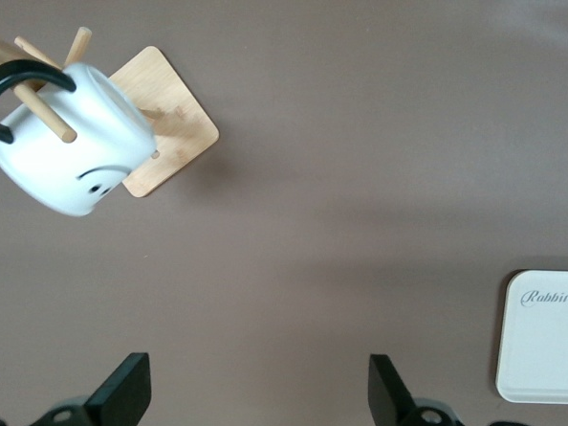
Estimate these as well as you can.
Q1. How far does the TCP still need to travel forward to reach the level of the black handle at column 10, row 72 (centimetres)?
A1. 7.6

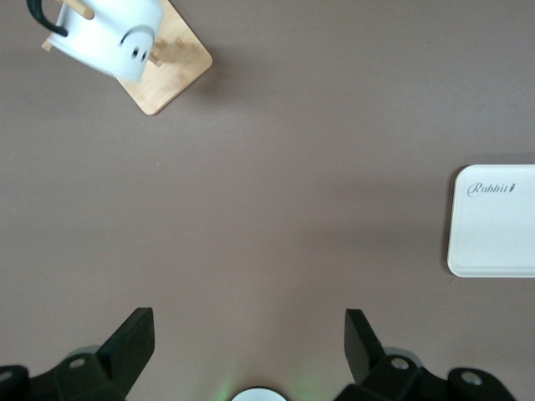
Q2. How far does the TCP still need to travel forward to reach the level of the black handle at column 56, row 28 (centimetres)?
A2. 13.9

